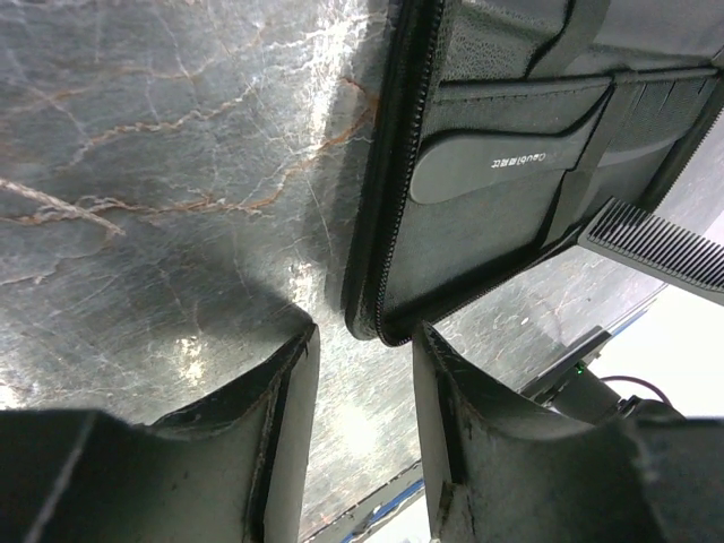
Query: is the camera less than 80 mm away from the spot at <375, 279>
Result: no
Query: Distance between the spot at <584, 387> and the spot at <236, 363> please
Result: Just about 488 mm.
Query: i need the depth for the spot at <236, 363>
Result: Maybe 136 mm.
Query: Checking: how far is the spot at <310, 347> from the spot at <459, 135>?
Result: About 70 mm, straight-line.
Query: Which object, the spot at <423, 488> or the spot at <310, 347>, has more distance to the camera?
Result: I'd go with the spot at <423, 488>.
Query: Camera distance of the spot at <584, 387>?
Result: I'd estimate 512 mm.
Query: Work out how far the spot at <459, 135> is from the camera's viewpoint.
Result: That's 116 mm.
